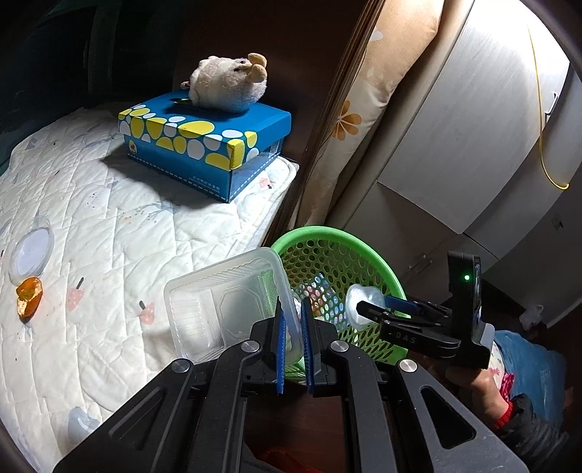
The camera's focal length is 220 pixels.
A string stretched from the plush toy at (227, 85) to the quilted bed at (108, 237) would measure 21.9 cm.
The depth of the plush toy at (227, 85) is 19.9 cm.
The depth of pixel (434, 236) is 66.9 cm.
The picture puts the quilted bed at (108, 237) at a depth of 19.2 cm.
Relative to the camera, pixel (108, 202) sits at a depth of 21.7 cm.
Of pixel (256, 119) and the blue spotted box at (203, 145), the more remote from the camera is pixel (256, 119).
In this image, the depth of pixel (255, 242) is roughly 25.4 cm.
